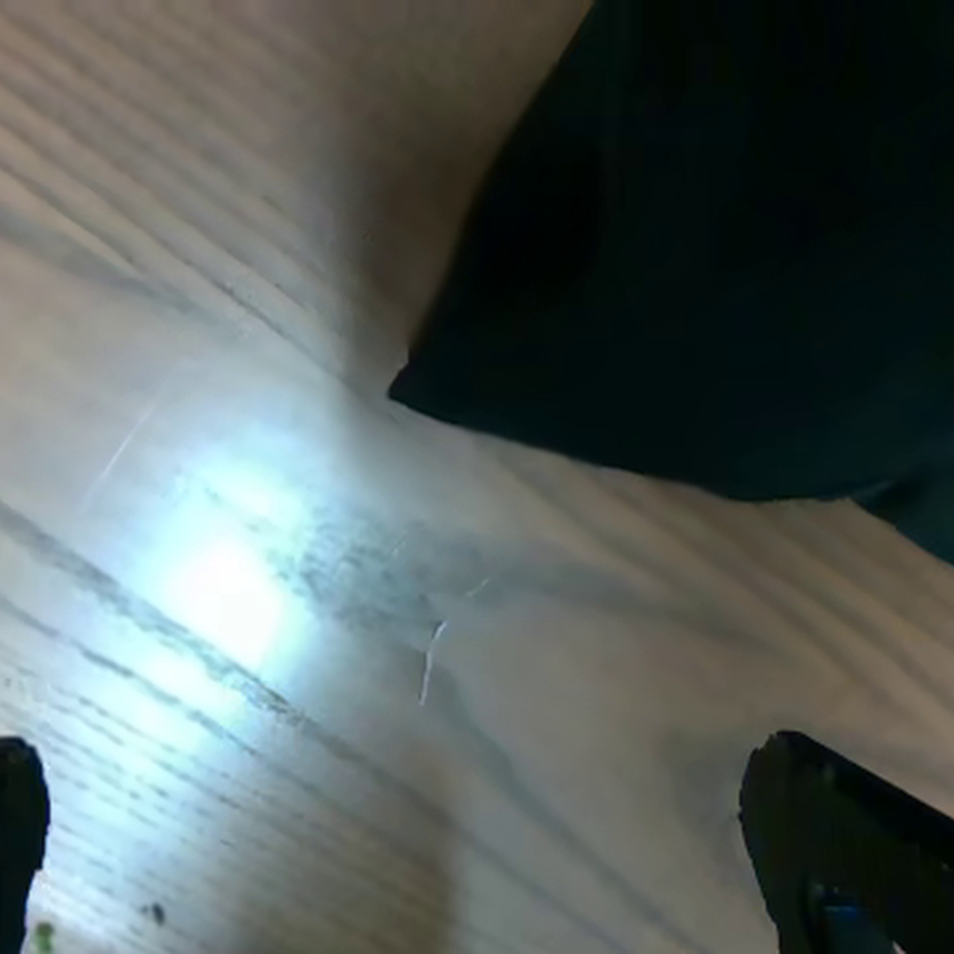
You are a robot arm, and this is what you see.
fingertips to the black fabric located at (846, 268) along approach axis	10.9 centimeters
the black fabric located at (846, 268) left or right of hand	Right
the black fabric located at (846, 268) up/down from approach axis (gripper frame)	Up by 3.3 centimeters
